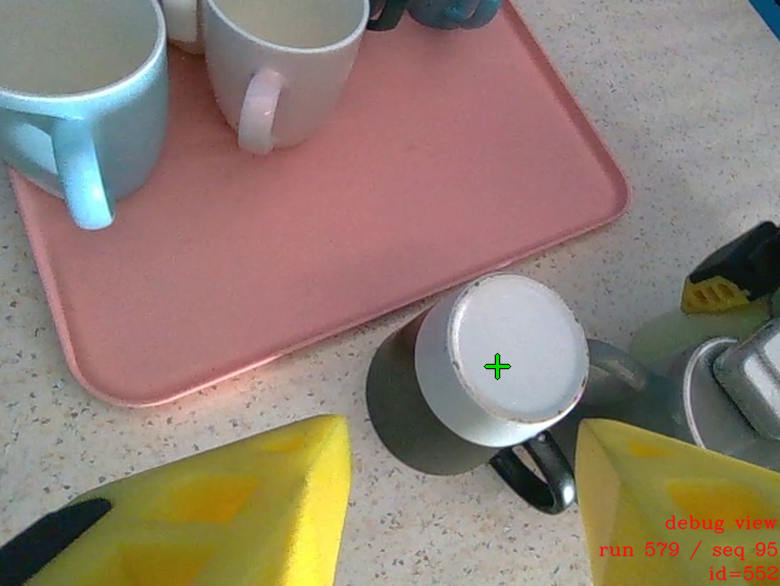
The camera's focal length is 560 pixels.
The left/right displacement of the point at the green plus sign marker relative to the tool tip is fourteen millimetres right.
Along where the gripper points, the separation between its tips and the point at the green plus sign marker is one hundred thirteen millimetres.
